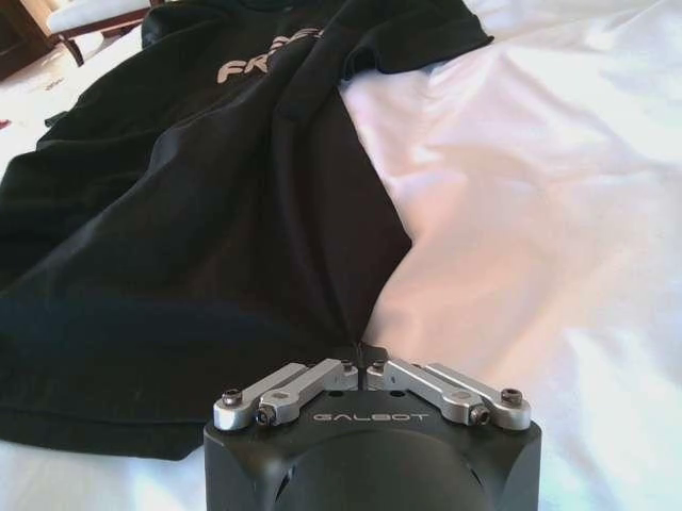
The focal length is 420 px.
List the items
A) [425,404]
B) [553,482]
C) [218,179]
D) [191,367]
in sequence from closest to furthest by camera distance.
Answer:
[425,404]
[553,482]
[191,367]
[218,179]

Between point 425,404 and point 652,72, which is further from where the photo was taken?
point 652,72

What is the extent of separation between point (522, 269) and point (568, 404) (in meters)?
0.072

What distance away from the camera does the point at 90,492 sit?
0.200 m

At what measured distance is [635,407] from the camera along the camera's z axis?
0.536 feet

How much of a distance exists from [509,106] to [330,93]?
6.58 inches

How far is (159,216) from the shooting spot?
0.871 feet

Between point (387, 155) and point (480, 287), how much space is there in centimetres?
14.0

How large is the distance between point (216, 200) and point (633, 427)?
256 mm

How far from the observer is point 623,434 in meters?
0.160

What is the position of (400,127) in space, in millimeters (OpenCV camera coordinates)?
(53, -107, 338)

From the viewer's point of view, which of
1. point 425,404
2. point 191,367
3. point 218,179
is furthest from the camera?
point 218,179

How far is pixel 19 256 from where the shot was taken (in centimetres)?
32.5

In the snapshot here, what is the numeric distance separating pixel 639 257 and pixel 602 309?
0.119 ft

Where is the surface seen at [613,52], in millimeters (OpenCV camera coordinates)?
(197, -146, 292)

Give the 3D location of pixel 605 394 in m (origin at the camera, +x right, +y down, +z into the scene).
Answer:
(0.111, 0.056, 0.169)

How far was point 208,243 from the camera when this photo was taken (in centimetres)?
27.4

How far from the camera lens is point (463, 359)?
19.9cm

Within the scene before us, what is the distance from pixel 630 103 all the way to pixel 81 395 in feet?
1.236

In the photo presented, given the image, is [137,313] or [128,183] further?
[128,183]

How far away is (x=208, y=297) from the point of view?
245mm

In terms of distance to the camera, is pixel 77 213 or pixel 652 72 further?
pixel 77 213

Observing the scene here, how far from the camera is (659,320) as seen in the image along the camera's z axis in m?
0.179
